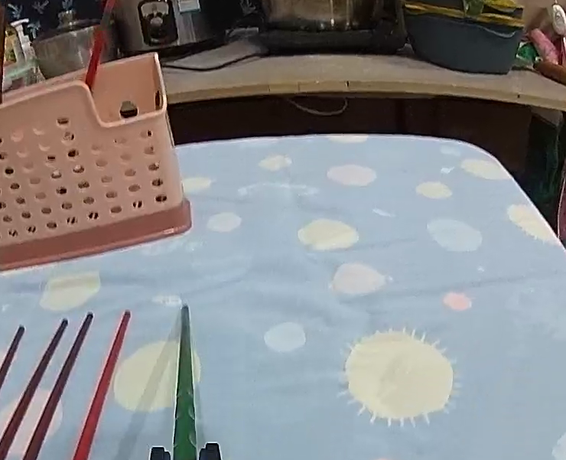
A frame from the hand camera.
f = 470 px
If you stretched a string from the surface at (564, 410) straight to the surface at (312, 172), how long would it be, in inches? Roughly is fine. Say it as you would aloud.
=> thirteen inches
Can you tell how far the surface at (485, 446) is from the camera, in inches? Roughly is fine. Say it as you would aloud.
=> eight inches
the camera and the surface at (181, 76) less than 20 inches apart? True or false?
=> false
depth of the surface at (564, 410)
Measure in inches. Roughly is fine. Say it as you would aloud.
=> nine inches
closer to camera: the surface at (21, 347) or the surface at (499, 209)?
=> the surface at (21, 347)
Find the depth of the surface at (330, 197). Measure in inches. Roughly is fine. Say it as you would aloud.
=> seventeen inches
